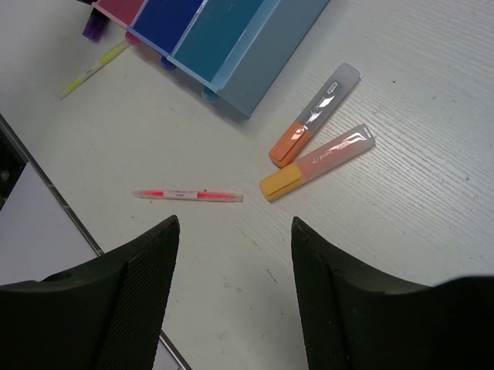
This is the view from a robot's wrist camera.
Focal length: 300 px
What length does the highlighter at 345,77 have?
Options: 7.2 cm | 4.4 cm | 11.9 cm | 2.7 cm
11.9 cm
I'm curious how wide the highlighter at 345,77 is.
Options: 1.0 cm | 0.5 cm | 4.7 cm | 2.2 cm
2.2 cm
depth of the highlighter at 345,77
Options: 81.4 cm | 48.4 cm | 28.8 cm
28.8 cm
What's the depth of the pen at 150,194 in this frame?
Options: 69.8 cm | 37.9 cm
37.9 cm
